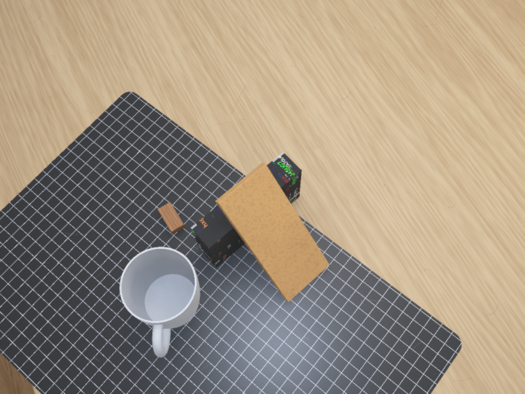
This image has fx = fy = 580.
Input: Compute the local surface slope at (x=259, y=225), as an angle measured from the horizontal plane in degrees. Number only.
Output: 44
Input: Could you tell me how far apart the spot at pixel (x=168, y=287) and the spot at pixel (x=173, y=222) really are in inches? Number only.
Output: 3.1
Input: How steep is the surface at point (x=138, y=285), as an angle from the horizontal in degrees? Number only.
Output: 83
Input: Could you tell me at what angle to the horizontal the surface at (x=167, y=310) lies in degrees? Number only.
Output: 0
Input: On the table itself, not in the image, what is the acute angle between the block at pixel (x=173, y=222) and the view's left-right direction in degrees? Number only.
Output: 58
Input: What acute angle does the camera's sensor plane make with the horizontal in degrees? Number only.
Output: 22
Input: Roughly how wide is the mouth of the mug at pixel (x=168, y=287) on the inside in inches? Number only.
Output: 3.0
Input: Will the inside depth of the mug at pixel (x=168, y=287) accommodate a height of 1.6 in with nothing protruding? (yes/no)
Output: Yes.
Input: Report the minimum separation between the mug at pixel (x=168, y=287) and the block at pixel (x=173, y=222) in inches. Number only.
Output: 1.8
